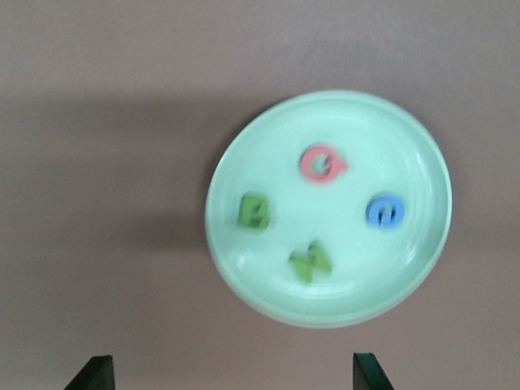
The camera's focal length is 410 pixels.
- What's the approach distance from the fingertips to the pale green plate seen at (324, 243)? (in cm)
- 19.7 cm
- Shift needed to aim at the pale green plate, excluding any forward motion? (in cm)
- right: 6.9 cm / up: 1.0 cm
